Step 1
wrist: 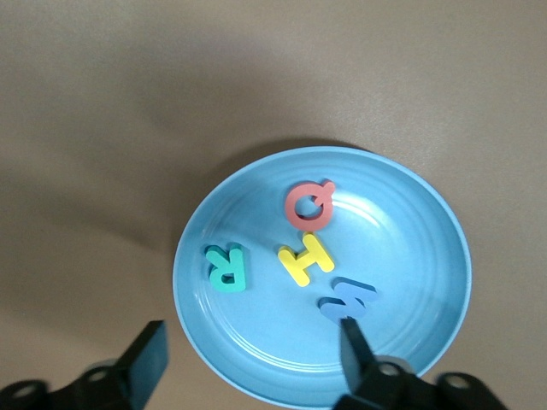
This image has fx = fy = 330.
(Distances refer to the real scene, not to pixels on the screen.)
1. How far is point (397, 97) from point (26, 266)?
As the crow flies, point (397, 97) to point (26, 266) is 29.0 cm.
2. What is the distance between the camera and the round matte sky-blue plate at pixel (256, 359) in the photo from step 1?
The camera depth at the round matte sky-blue plate at pixel (256, 359) in the photo from step 1 is 25.3 cm.
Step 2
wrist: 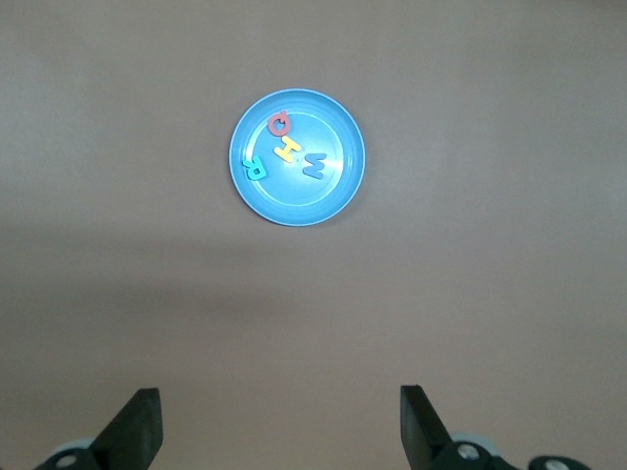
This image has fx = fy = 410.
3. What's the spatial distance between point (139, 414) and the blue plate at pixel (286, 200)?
The distance from point (139, 414) to the blue plate at pixel (286, 200) is 50.1 cm.
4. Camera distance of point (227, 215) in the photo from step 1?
Along the camera's viewing axis, point (227, 215) in the photo from step 1 is 22.1 cm out.
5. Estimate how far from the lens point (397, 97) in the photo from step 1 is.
From the lens, point (397, 97) in the photo from step 1 is about 20.5 cm away.
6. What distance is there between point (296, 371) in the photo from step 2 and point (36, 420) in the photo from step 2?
The direct distance between point (296, 371) in the photo from step 2 and point (36, 420) in the photo from step 2 works out to 42.1 cm.
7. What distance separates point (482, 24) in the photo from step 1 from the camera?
Seen from the camera, point (482, 24) in the photo from step 1 lies at a depth of 19.2 cm.
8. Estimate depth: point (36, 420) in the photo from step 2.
The distance between the lens and point (36, 420) in the photo from step 2 is 63.1 cm.
